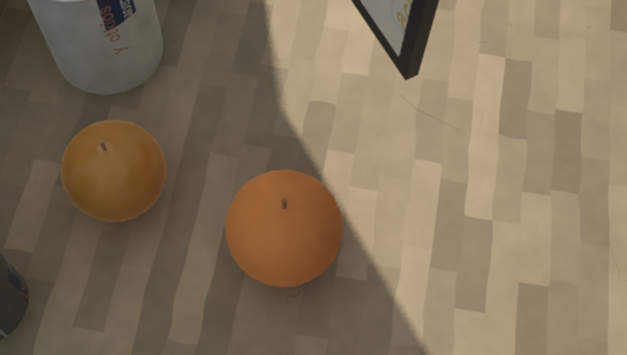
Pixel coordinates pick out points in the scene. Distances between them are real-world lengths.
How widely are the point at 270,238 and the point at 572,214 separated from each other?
20.9 cm

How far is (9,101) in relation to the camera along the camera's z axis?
0.546 metres

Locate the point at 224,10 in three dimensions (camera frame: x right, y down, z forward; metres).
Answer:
(-0.065, -0.121, 0.583)

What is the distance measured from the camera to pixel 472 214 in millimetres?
522

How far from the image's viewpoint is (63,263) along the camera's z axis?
1.637 ft

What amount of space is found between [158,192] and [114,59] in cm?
9.2

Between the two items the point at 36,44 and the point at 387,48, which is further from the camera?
the point at 36,44

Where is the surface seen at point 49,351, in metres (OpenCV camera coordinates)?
(-0.157, 0.103, 0.476)

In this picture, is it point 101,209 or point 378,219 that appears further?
point 378,219

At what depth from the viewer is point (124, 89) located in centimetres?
54.5

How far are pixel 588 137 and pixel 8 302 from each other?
385 millimetres

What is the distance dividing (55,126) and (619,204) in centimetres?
37.8

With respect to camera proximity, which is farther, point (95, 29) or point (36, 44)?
point (36, 44)

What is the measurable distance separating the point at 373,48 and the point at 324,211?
16.5 cm

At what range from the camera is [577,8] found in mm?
595

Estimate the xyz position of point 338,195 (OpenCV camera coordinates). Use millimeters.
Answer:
(16, 12, 525)

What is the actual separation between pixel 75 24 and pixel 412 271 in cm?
25.3

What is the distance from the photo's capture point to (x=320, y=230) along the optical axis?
45.3 cm

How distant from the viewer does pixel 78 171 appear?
0.467 meters

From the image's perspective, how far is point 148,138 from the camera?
0.486m

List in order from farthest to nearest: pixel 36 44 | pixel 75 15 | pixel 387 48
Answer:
pixel 36 44, pixel 75 15, pixel 387 48

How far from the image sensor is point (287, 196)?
454 millimetres

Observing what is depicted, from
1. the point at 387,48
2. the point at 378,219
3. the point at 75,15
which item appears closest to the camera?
the point at 387,48
